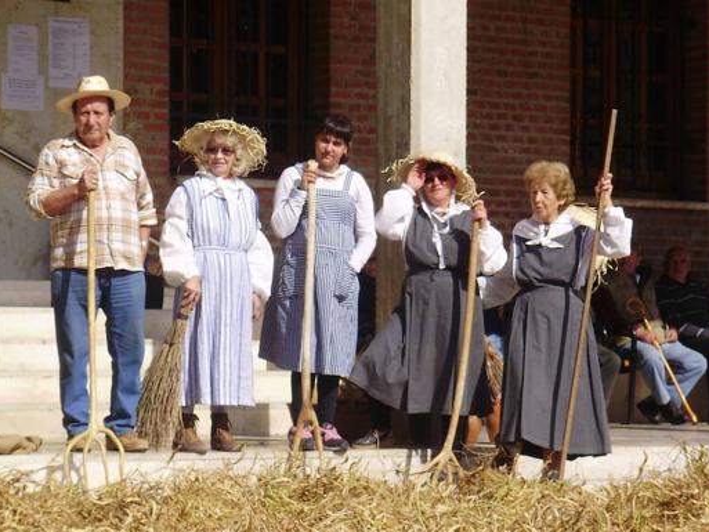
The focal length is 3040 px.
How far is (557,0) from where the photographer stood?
2263 cm

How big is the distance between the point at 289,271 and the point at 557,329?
1.29 metres

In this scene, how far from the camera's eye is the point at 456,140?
14460 millimetres

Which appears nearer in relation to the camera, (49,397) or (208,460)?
(208,460)

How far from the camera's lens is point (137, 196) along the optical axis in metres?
12.9

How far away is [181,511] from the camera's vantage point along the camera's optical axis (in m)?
11.0

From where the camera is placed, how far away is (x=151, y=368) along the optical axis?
1313 cm

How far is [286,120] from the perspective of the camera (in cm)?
2107

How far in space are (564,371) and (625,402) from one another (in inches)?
249

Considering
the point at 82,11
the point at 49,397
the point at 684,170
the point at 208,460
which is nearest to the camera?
the point at 208,460

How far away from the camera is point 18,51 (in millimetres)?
19191

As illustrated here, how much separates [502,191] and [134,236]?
9.78 meters

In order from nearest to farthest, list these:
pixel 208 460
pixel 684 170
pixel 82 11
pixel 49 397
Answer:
pixel 208 460
pixel 49 397
pixel 82 11
pixel 684 170

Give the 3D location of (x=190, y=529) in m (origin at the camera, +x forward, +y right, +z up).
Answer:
(10.84, -0.59, -0.94)

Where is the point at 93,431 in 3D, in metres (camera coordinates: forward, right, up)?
(11.71, -1.01, -0.64)

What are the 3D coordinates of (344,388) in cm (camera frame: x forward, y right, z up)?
(1581, -5, -64)

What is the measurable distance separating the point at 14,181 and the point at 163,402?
641 cm

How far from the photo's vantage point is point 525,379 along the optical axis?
43.0ft

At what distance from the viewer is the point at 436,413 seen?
44.4ft

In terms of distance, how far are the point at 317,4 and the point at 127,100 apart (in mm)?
8323

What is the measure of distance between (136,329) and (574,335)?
194 centimetres

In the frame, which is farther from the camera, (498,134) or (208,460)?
(498,134)

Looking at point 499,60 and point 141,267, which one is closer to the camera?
point 141,267
